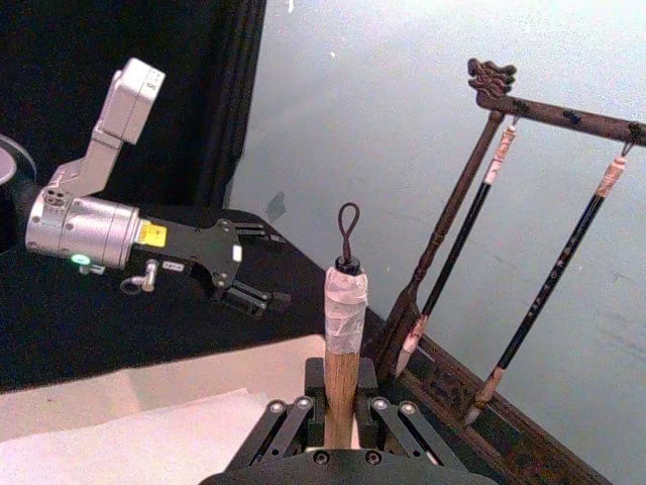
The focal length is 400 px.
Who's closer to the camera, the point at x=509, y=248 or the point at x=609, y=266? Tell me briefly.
Going with the point at x=609, y=266.
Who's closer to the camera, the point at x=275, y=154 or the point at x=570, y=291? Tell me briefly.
The point at x=570, y=291, I think.
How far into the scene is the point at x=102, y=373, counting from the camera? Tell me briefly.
Maybe 377 millimeters.
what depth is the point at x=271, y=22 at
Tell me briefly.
About 895 millimeters.
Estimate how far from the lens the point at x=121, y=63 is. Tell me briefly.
Around 821 millimeters.
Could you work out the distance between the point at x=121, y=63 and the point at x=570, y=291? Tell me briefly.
It's about 901 millimeters.
